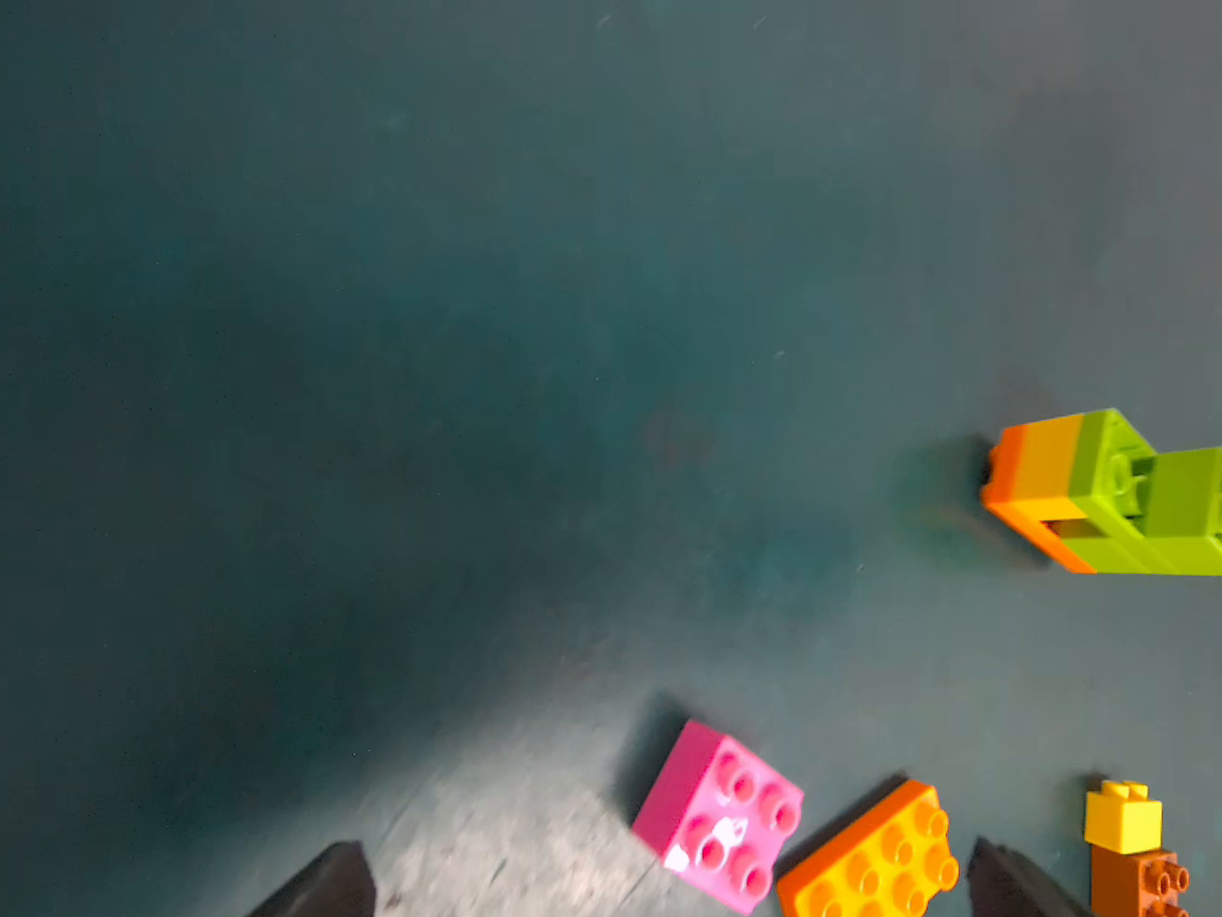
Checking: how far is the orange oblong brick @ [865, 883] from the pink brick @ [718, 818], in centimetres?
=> 6.4
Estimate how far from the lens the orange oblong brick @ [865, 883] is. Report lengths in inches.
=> 7.2
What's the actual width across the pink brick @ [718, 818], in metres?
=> 0.036
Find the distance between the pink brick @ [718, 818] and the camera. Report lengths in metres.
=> 0.152
